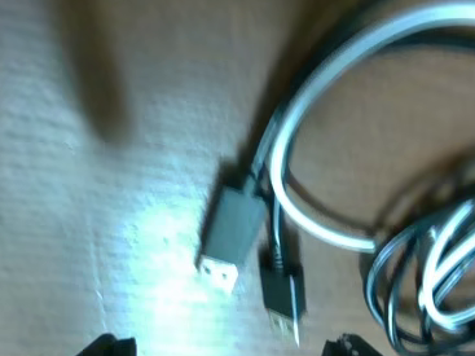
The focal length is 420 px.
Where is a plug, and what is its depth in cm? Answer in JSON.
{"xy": [237, 214], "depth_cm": 13.3}
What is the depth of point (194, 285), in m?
0.15
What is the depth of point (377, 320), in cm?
17.6
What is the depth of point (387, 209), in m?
0.15
